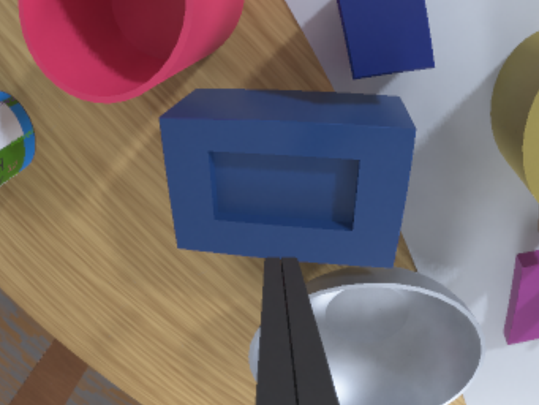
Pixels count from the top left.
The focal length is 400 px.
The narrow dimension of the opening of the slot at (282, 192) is 37 millimetres.
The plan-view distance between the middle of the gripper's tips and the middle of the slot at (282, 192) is 8 millimetres.
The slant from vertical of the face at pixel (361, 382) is 39°.
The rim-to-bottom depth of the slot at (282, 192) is 8 millimetres.
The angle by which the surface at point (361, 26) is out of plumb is 90°.
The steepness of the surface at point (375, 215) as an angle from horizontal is 0°.
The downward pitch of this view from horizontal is 58°.
